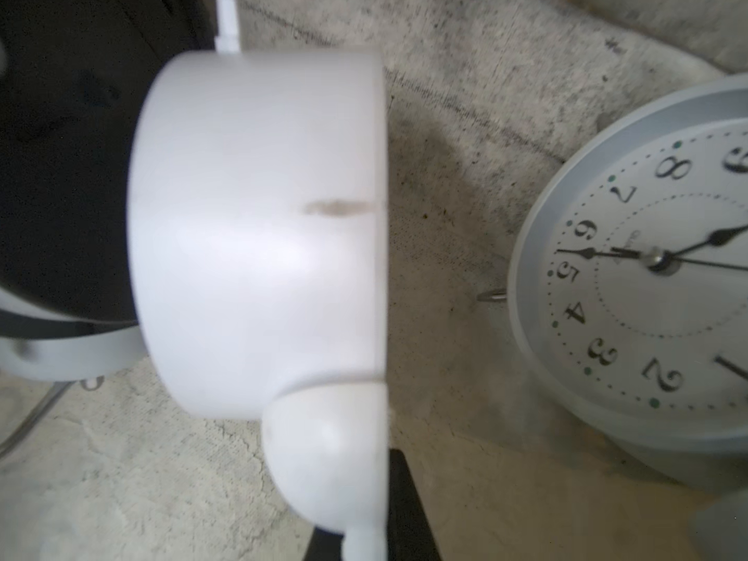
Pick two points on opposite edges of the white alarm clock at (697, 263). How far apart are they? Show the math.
True span: about 9.5 cm
Edges: (697, 87), (697, 452)
Span in pixels = 452 - 87 = 365 px
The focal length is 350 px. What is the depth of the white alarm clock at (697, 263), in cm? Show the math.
Distance from the camera = focal length * true span / span in pixels = 350 * 9.5 / 365 = 9.1 cm
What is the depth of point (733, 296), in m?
0.090
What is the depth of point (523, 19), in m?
0.136
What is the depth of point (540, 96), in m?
0.148
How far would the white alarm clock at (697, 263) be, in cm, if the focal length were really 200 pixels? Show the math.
Distance from the camera = focal length * true span / span in pixels = 200 * 9.5 / 365 = 5.2 cm
